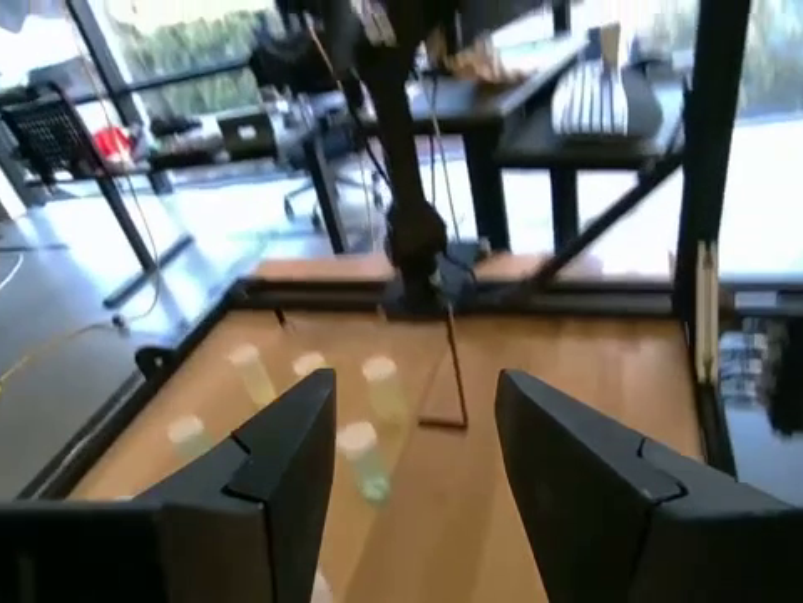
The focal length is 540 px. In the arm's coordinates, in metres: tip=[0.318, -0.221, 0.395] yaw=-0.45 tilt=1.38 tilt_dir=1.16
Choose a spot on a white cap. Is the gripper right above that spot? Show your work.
White cap: at (357, 438)
Where the gripper would land: below the picture
Error right in the picture ≈ -0.049 m
Error up in the picture ≈ 0.189 m
Picture right, in the arm's axes = (cos(yaw), sin(yaw)) = (cos(-0.45), sin(-0.45)) = (0.900, -0.435)
Picture up, in the arm's axes = (-sin(yaw), cos(yaw)) = (0.435, 0.900)
Move = error right × picture right + error up × picture up = -0.049 × (0.900, -0.435) + 0.189 × (0.435, 0.900) = (0.038, 0.191) m
Target = tip + move = (0.318, -0.221) + (0.038, 0.191) = (0.356, -0.030) m
Distance to move = √(0.038² + 0.191²) = 0.195 m
Lined up (within 0.02 m)? 0.195 ≥ 0.02, so no
